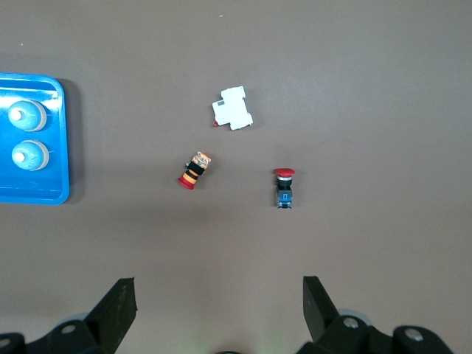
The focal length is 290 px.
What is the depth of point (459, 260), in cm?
63.0
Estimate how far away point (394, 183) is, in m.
0.603
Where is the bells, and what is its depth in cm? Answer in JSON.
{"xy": [26, 115], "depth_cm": 56.0}
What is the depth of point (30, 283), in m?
0.670
